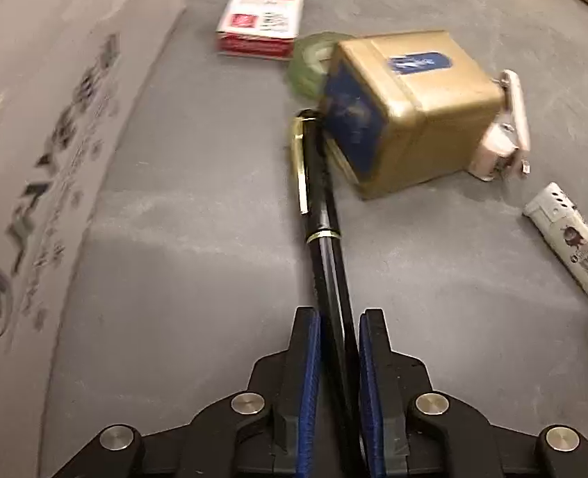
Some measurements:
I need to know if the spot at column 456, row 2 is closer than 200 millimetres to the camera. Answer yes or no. no
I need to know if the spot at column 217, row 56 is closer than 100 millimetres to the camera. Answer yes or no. no
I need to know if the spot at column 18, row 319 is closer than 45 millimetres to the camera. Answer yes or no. no
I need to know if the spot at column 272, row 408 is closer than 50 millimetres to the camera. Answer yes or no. no
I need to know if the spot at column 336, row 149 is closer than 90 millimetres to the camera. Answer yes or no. no
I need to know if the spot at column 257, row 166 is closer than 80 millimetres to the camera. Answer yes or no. no
